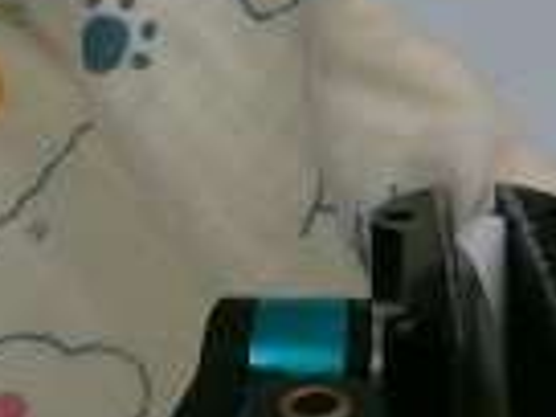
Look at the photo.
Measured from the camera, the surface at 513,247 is 3.6 inches away.
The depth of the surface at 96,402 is 6.8 inches.
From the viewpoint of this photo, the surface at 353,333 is 3.2 inches away.
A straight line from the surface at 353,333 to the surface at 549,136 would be 5.6 inches long.
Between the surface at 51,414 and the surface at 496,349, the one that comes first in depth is the surface at 496,349.
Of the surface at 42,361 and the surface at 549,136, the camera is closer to the surface at 42,361.
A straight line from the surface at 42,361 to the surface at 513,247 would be 4.6 inches long.
